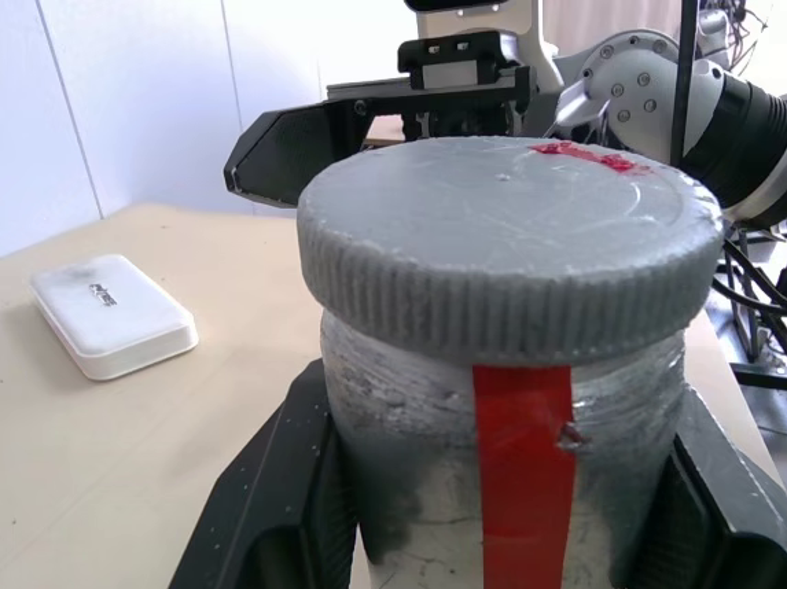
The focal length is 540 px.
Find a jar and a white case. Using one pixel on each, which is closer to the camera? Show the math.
Jar: pixel (469, 350), depth ≈ 5.4 cm
White case: pixel (114, 319), depth ≈ 39.0 cm
Comparison: 5.4 < 39.0
Closer: jar
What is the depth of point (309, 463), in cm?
6.3
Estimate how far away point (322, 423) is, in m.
0.069
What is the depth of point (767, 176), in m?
0.249
